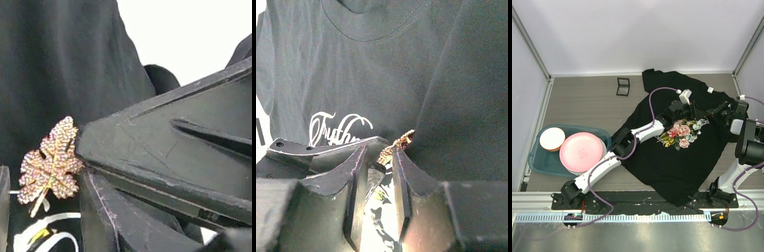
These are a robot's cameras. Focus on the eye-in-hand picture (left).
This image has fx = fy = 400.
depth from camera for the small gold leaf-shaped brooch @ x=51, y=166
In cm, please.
roughly 16.3 centimeters
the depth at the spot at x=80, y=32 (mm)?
roughly 255 millimeters
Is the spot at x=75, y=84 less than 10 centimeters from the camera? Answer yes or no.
no
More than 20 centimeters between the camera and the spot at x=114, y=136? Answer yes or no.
no
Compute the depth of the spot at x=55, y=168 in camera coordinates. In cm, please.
roughly 16.3 centimeters
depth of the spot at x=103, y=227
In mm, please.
roughly 90 millimeters
